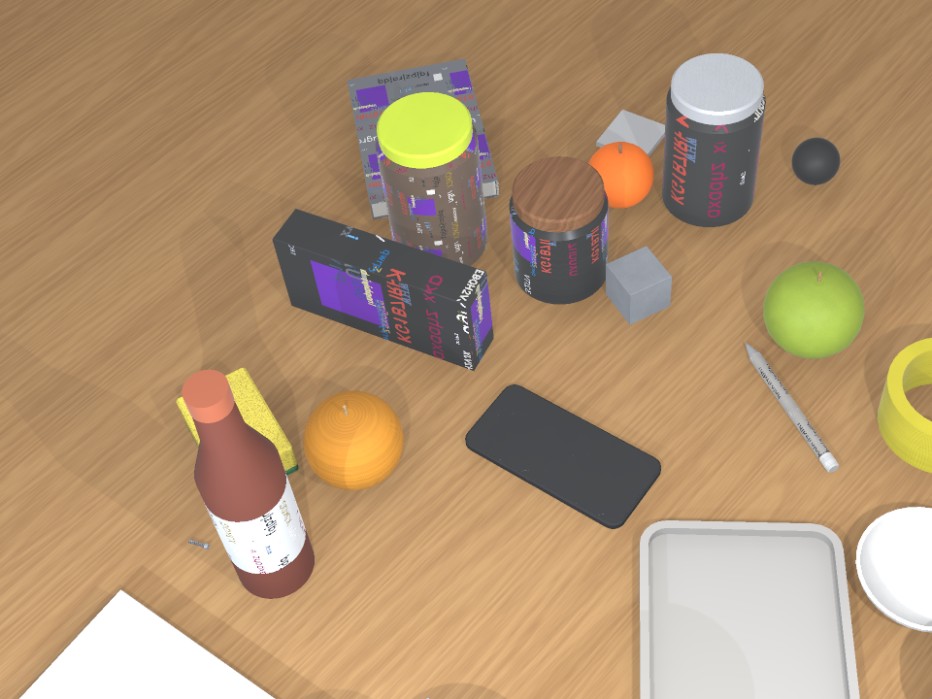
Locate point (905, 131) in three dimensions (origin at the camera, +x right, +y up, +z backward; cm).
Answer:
(41.3, 20.5, -125.5)

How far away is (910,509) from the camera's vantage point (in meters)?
0.983

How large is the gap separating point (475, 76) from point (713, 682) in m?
0.677

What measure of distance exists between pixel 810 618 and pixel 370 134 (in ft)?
2.017

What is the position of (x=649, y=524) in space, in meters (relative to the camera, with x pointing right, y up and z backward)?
(0.141, -0.134, -1.023)

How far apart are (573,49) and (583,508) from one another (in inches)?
21.52

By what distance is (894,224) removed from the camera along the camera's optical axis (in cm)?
118.6

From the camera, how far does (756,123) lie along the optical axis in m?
1.114

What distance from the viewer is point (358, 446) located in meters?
1.012

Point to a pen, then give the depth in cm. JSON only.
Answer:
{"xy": [792, 410], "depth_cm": 106.4}

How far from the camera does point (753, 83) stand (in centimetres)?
110.9

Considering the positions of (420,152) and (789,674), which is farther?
(420,152)

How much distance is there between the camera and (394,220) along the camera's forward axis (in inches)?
45.47

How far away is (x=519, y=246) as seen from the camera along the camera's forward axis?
3.681ft

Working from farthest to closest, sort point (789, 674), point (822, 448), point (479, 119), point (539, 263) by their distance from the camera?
1. point (479, 119)
2. point (539, 263)
3. point (822, 448)
4. point (789, 674)

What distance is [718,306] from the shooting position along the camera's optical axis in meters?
1.147

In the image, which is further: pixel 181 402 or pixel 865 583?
pixel 181 402

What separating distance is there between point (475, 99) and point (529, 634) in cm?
55.7
